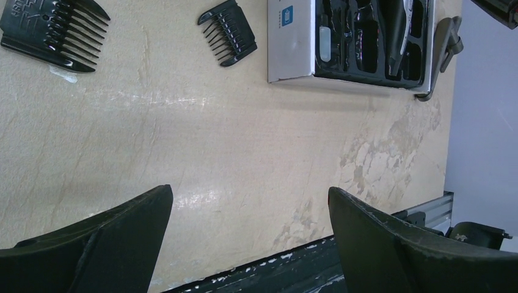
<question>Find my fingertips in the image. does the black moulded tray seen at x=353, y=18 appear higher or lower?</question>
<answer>Higher.</answer>
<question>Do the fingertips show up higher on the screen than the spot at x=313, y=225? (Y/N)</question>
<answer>Y.</answer>
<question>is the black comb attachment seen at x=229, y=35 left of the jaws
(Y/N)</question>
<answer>Y.</answer>
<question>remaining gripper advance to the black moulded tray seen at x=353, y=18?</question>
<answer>205 mm.</answer>
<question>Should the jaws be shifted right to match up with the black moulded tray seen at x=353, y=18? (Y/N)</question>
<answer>Y.</answer>
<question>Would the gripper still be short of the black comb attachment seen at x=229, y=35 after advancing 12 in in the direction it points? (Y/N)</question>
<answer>N.</answer>
